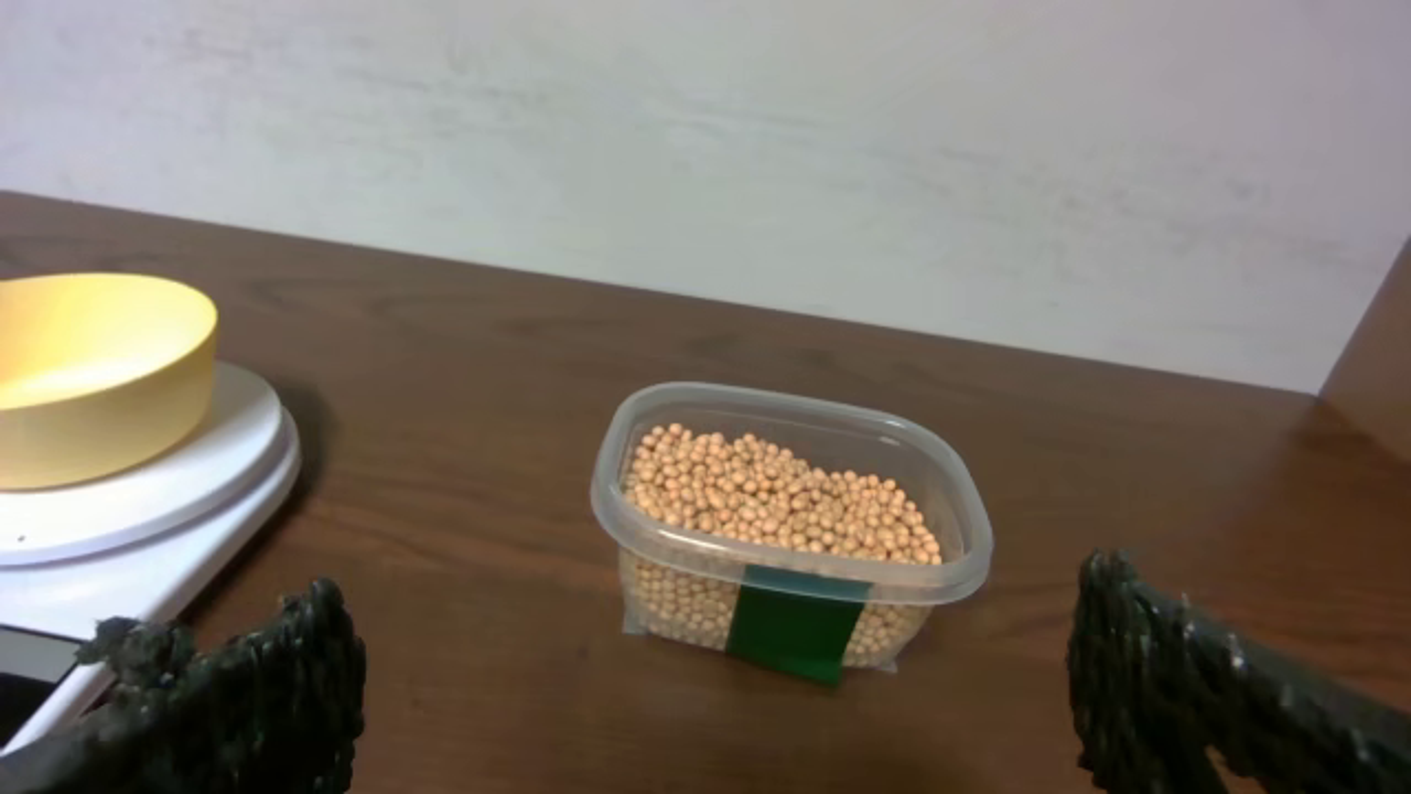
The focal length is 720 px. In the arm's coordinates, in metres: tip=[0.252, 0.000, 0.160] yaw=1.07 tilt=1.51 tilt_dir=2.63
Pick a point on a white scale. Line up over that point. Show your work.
White scale: pixel (137, 510)
Going straight down, the gripper lands: below the image
Gap right in the image ≈ -0.204 m
Gap up in the image ≈ 0.153 m
Image right, in the arm's axes = (cos(yaw), sin(yaw)) = (cos(1.07), sin(1.07)) = (0.480, 0.877)
Image up, in the arm's axes = (-sin(yaw), cos(yaw)) = (-0.877, 0.480)
Move = gap right · image right + gap up · image up = -0.204 · (0.480, 0.877) + 0.153 · (-0.877, 0.480) = (-0.232, -0.105) m
New position = tip + move = (0.252, 0.000) + (-0.232, -0.105) = (0.020, -0.105) m
Length of the move = √((-0.232)² + (-0.105)²) = 0.255 m
Lined up before moving (within 0.02 m)? 0.255 ≥ 0.02, so no
